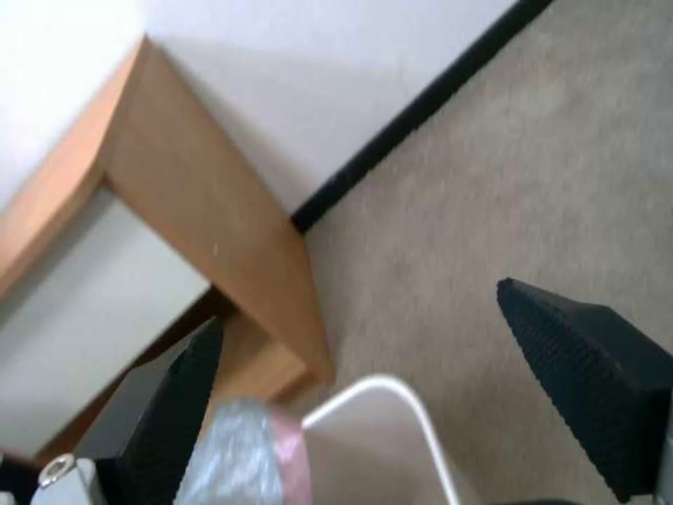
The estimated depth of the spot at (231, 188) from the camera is 22 in.
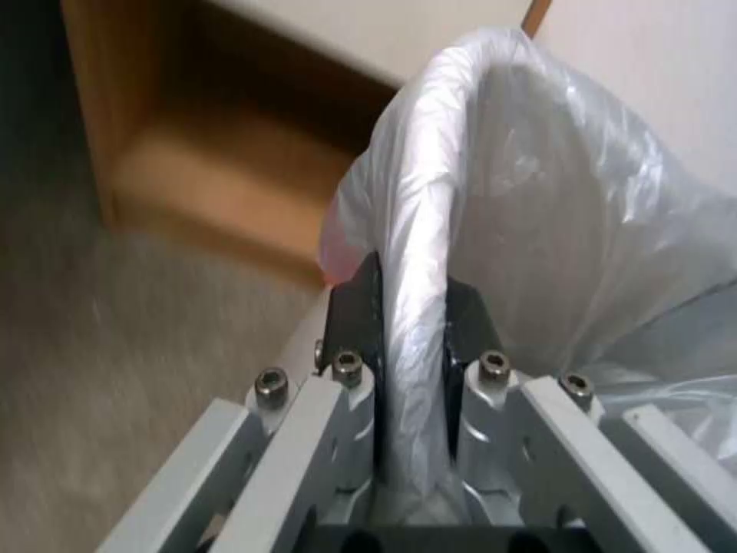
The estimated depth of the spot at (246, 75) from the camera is 24 in.
